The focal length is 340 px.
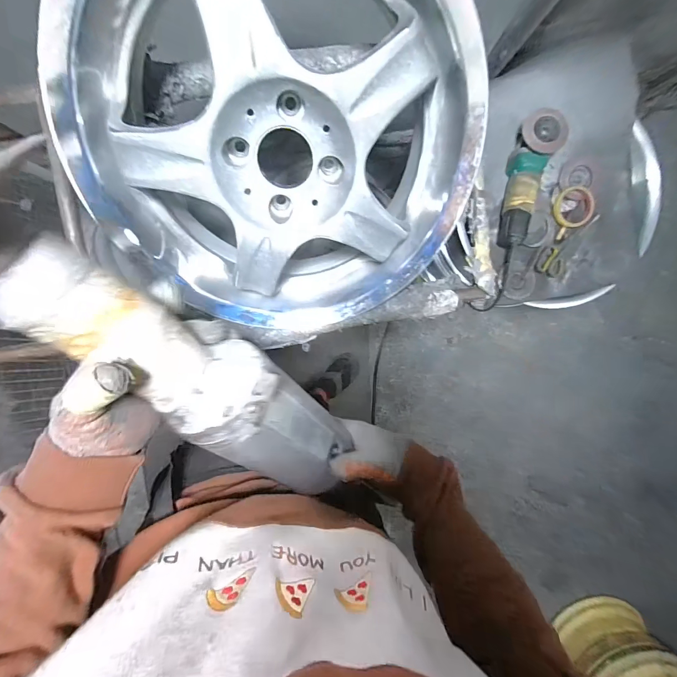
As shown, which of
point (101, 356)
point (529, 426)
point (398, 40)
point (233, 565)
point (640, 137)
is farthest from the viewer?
point (529, 426)

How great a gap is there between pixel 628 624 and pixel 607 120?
1.66 m

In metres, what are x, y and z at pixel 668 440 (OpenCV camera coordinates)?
(1.324, 0.408, 1.373)

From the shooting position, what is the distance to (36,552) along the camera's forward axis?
24.1cm

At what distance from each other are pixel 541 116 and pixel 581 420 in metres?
1.28

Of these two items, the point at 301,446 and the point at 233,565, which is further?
the point at 301,446

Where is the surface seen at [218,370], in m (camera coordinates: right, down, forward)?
(-0.097, 0.026, 0.277)

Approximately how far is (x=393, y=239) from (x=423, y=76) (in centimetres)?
15.7

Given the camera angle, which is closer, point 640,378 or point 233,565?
point 233,565

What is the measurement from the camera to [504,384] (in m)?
1.28

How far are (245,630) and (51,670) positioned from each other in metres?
0.10

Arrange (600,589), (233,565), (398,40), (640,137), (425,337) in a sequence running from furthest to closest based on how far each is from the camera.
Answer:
(600,589)
(425,337)
(640,137)
(398,40)
(233,565)

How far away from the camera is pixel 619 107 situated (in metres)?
0.71

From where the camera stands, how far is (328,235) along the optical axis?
1.265ft

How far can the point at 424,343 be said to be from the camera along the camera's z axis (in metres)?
1.22

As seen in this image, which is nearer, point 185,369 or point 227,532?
point 185,369

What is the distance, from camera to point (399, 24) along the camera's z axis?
0.979 ft

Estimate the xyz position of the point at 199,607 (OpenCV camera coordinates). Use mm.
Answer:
(-91, 176, 224)

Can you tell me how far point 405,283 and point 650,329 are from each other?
126.2 centimetres

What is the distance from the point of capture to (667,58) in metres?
0.91

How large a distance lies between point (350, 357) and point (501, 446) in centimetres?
69.6

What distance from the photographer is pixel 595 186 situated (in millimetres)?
768

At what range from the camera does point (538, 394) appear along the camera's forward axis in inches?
54.79
